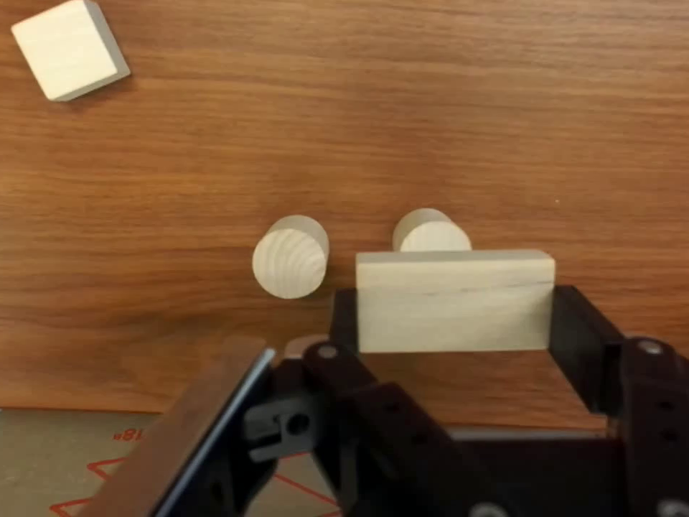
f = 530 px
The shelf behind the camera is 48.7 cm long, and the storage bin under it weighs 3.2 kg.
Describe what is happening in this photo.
A black gripper is holding a pale rectangular wooden block between its jaws. Two upright pale wooden cylinders stand nearby, and another pale wooden block sits in the upper left corner. Part of a greyish surface with red markings shows along the bottom.
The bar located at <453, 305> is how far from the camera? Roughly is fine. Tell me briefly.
The estimated depth of the bar located at <453, 305> from the camera is 16 cm.
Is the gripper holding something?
Yes, it is.
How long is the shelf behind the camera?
The shelf behind the camera is 48.7 cm long.
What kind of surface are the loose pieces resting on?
They are resting on a brown surface with a wood grain.
